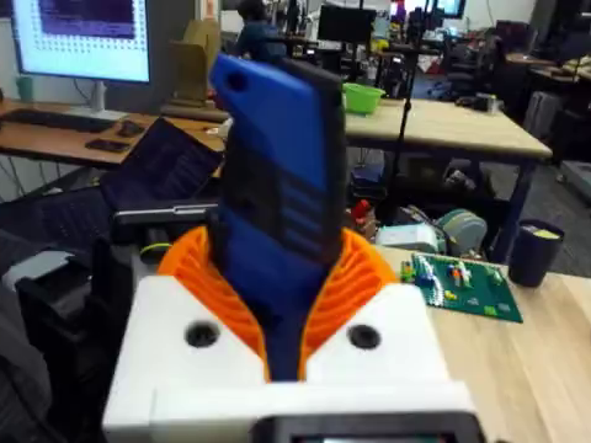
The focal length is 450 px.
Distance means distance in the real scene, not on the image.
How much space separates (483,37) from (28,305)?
5915 mm

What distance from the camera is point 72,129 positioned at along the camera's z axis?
68.69 inches

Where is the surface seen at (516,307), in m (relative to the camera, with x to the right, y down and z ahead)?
(0.354, 0.137, 0.744)

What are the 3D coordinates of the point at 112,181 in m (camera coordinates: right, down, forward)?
(-0.410, -0.090, 0.989)

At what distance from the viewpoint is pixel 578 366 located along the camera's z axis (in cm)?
63.1

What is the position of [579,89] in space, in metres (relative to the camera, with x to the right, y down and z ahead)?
(2.678, -1.256, 4.378)

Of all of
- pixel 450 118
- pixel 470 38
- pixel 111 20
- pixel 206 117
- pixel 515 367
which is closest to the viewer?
pixel 515 367

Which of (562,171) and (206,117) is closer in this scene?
(206,117)

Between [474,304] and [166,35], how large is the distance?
2160 millimetres

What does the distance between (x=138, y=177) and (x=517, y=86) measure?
16.673 feet

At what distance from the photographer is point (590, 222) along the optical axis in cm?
327.3

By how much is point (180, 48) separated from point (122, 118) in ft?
1.875

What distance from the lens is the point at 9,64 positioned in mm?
2194

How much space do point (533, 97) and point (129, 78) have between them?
420.8 cm

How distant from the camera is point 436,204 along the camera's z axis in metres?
2.507

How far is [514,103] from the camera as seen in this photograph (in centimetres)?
507.0

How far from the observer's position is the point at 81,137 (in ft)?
5.458

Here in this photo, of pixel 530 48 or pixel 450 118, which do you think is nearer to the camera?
pixel 450 118

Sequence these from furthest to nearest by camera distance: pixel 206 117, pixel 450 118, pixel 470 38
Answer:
pixel 470 38 > pixel 450 118 > pixel 206 117

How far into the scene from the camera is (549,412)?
551mm

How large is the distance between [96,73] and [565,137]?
13.565ft

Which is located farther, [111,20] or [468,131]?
[468,131]

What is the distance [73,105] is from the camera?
6.653 feet
